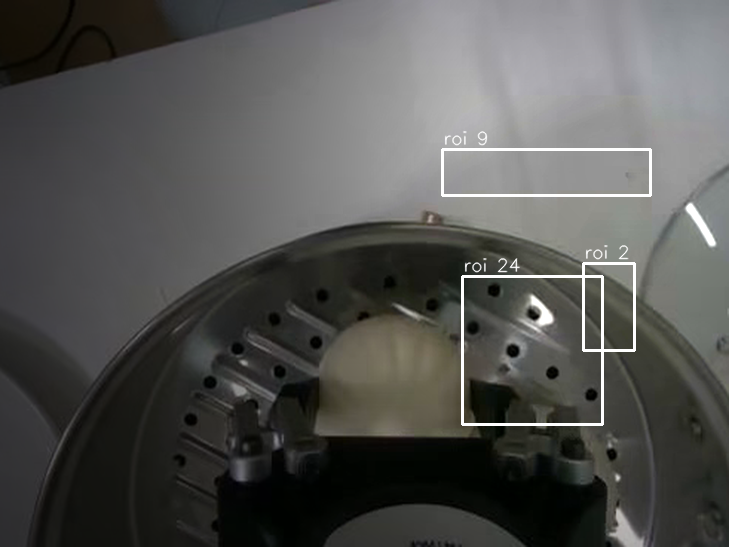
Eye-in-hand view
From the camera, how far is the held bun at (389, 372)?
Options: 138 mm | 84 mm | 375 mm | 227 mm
227 mm

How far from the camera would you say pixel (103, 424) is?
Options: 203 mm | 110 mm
203 mm

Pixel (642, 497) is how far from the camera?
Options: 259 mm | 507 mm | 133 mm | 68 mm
259 mm

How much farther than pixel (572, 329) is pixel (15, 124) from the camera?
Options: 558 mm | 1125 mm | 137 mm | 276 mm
137 mm

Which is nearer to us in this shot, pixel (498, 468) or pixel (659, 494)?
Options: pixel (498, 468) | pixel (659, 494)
pixel (498, 468)

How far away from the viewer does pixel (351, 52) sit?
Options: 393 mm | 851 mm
393 mm

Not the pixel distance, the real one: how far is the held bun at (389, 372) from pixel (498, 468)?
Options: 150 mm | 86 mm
86 mm

